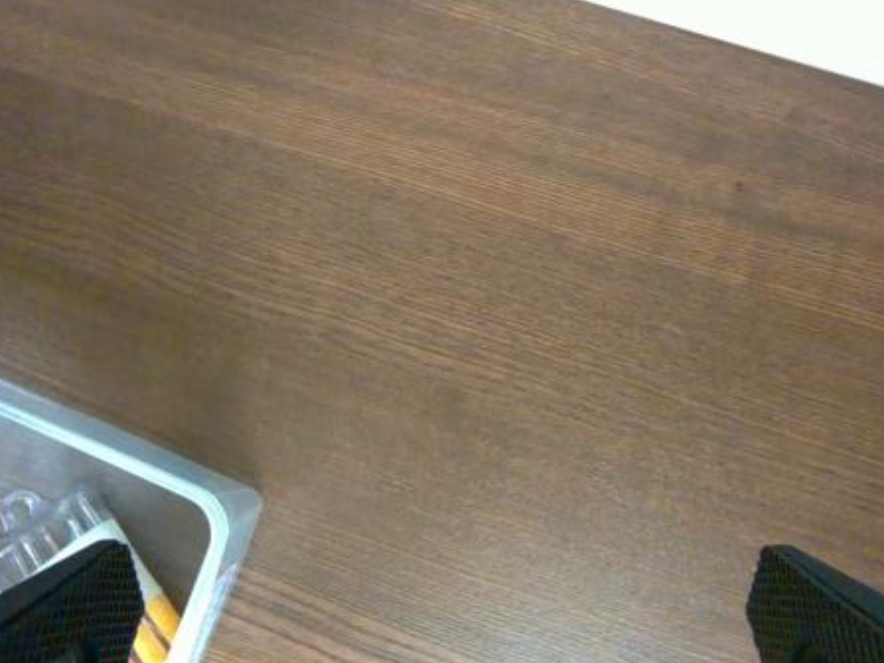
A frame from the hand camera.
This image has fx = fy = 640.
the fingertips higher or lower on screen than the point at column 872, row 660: Higher.
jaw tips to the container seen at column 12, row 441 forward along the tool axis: 24cm.
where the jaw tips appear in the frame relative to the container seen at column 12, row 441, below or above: Below.
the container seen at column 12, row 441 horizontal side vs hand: Left.
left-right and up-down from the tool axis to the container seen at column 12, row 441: Left by 25cm, down by 14cm.
